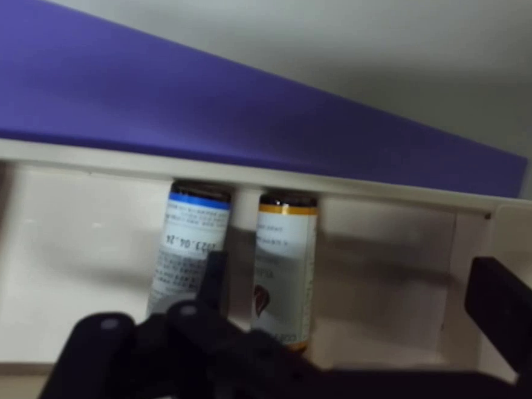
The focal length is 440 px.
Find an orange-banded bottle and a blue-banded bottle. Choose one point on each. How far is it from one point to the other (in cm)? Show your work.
Orange-banded bottle: at (285, 272), depth ≈ 16.8 cm
Blue-banded bottle: at (189, 242), depth ≈ 15.9 cm
Offset in the image plane ≈ 3.7 cm
Depth offset = 16.8 - 15.9 = 0.9 cm
Total distance = √(offset in the image plane² + depth offset²) = √(3.7² + 0.9²) = 3.8 cm
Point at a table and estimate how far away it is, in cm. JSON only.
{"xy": [422, 35], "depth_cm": 20.3}
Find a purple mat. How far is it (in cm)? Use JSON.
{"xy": [60, 79], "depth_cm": 17.0}
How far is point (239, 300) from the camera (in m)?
0.19
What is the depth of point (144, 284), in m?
0.18
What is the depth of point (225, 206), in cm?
16.3
